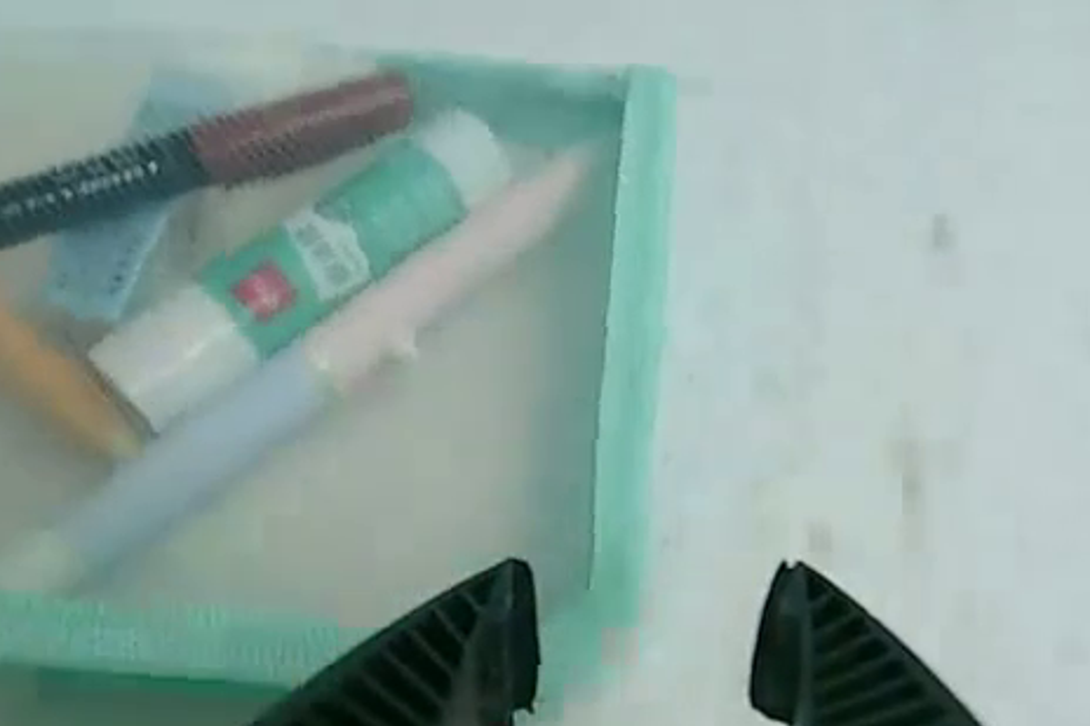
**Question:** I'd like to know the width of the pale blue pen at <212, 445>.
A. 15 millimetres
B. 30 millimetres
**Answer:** A.

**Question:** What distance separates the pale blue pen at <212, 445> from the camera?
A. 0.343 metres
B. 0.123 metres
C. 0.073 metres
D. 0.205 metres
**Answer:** D.

